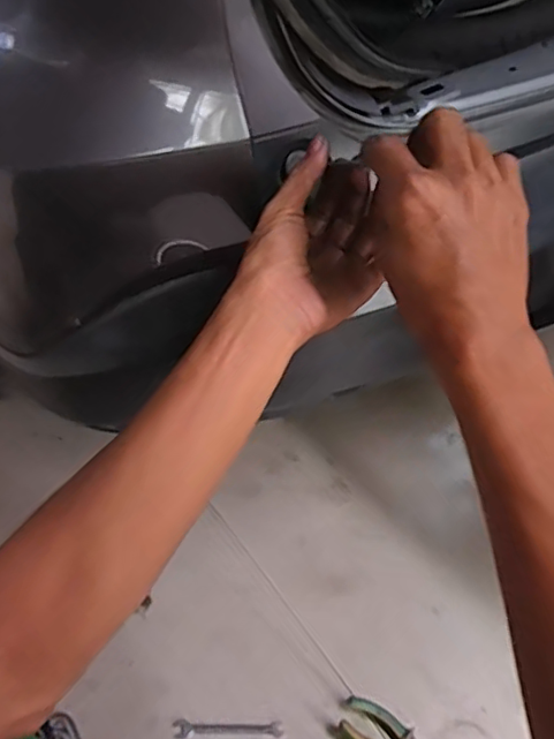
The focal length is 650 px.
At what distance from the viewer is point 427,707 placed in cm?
83.5

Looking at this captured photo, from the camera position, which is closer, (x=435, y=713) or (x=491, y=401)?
(x=491, y=401)

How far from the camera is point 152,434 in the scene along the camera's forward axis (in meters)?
0.385

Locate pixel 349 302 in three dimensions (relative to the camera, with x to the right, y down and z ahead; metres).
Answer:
(0.047, -0.044, 0.419)

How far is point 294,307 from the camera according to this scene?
1.281 feet

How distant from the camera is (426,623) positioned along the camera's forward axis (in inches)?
35.71

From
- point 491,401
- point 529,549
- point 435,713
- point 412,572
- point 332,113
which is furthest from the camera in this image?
point 412,572

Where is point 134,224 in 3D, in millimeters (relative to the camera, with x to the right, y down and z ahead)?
(-153, -156, 689)

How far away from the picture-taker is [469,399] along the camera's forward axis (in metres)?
0.317

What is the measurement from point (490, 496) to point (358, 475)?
0.749 m

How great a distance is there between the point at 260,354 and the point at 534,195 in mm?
320

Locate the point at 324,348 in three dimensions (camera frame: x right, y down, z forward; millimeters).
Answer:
(41, -18, 555)

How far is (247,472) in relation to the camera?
1014 millimetres

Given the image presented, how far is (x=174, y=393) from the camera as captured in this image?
39.0 cm

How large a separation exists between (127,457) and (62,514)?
49 millimetres

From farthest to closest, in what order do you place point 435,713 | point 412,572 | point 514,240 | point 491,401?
point 412,572, point 435,713, point 514,240, point 491,401

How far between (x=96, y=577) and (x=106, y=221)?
1.331ft

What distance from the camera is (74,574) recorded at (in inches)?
14.77

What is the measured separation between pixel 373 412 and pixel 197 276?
0.617 metres

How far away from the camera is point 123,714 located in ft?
2.720

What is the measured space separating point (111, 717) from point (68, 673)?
517 millimetres

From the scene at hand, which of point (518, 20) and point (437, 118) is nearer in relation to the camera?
point (437, 118)
